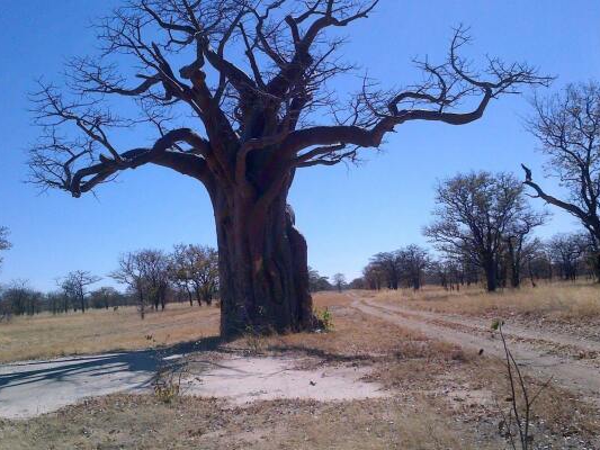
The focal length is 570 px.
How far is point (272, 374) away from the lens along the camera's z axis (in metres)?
9.38

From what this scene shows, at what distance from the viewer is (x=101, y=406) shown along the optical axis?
6.99m

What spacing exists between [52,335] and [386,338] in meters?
28.1

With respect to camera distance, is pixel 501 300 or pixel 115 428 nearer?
pixel 115 428

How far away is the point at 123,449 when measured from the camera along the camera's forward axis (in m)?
5.45

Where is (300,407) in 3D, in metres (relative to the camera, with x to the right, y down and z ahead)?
(0.00, 2.15, 6.77)

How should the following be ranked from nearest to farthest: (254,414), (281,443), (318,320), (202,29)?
1. (281,443)
2. (254,414)
3. (202,29)
4. (318,320)

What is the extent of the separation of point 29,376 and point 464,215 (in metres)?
38.5

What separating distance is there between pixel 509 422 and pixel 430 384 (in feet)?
8.28

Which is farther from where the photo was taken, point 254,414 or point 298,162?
point 298,162

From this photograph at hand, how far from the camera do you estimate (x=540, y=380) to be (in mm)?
7603

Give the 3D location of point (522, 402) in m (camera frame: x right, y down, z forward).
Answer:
(2.33, 1.85, 6.09)

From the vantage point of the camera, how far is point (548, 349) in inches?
452

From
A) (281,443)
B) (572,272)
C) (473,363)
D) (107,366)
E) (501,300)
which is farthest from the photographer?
(572,272)

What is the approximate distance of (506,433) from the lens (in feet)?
17.0

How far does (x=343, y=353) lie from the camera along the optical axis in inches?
456

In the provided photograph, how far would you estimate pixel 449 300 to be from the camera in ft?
115

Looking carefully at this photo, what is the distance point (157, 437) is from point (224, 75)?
1197 cm

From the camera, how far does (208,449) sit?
5.33 m

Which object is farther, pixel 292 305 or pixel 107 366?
pixel 292 305

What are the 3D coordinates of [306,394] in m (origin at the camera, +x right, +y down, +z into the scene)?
(0.09, 2.26, 7.68)

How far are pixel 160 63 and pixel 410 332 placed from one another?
10.1 metres

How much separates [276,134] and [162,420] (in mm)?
9503
